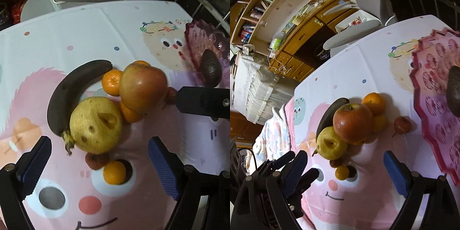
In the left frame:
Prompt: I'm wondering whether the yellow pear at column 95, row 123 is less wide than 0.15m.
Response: Yes.

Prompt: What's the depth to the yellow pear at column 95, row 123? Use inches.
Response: That's 6.1in.

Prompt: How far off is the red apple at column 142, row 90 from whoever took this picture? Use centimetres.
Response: 15.7cm.

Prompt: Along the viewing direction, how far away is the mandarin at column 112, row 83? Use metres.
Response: Roughly 0.211m.

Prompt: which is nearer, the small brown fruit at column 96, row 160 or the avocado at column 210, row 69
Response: The small brown fruit is closest.

